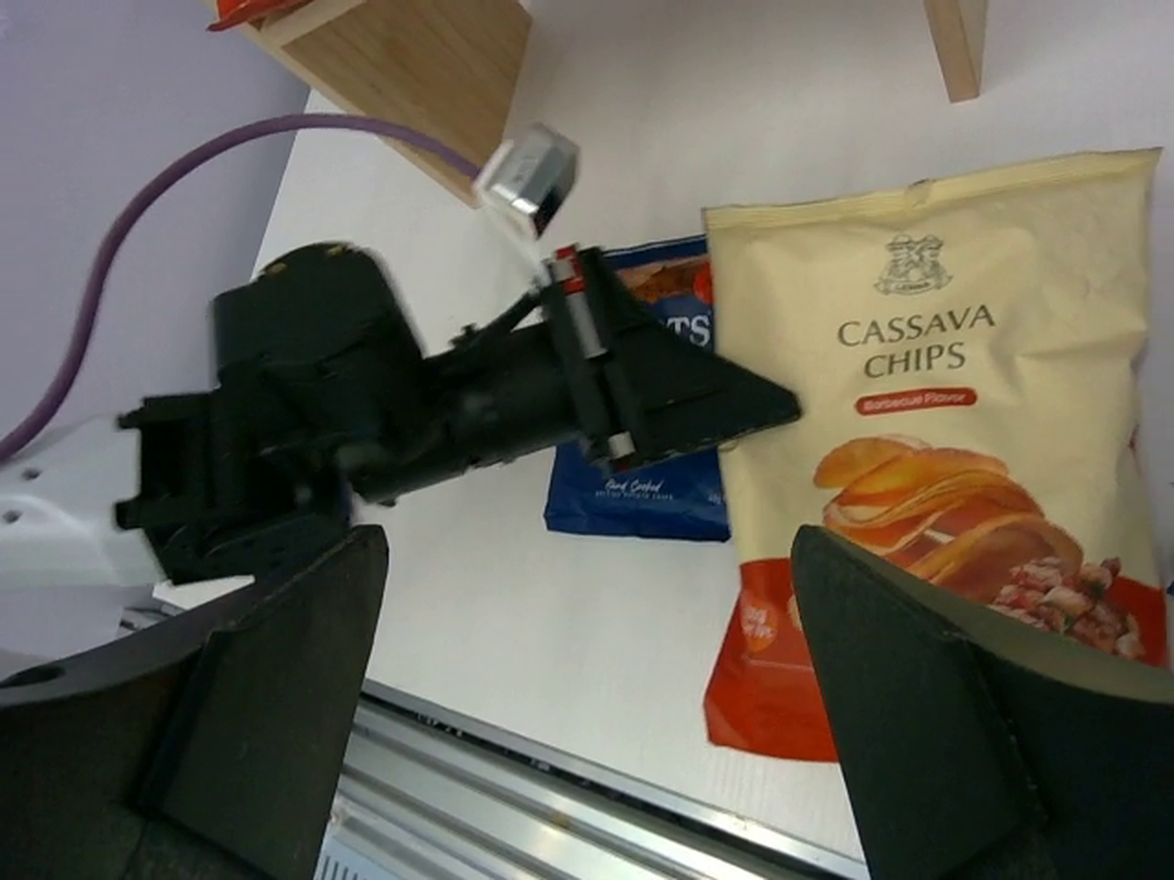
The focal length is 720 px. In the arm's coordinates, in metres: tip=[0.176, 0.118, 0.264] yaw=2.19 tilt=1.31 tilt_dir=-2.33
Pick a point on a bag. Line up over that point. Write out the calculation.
Bag: pixel (954, 422)
Where the gripper would land: (898, 645)
Error right in the image ≈ 0.049 m
Error up in the image ≈ 0.089 m
Image right, in the arm's axes = (cos(yaw), sin(yaw)) = (cos(2.19), sin(2.19)) = (-0.580, 0.814)
Image up, in the arm's axes = (-sin(yaw), cos(yaw)) = (-0.814, -0.580)
Move = error right * image right + error up * image up = 0.049 * (-0.580, 0.814) + 0.089 * (-0.814, -0.580) = (-0.101, -0.012) m
Goal = tip + move = (0.176, 0.118) + (-0.101, -0.012) = (0.075, 0.106) m
Distance to move = sqrt((-0.101)^2 + (-0.012)^2) = 0.102 m
Lined up before the move (within 0.02 m)? 0.102 >= 0.02, so no
